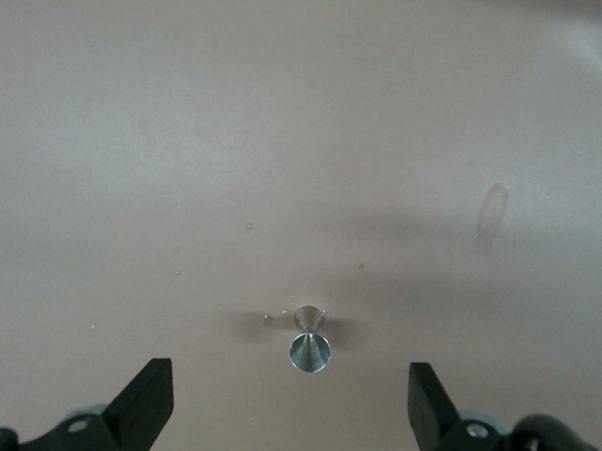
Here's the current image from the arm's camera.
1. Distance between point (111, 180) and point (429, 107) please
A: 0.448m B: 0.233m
A: 0.448m
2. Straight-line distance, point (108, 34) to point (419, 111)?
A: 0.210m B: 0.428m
B: 0.428m
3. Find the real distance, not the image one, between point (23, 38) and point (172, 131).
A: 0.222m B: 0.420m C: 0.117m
A: 0.222m
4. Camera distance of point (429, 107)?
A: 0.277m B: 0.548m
B: 0.548m
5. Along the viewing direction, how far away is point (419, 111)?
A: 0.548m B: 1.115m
A: 0.548m
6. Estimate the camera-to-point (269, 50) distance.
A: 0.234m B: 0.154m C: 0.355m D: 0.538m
D: 0.538m
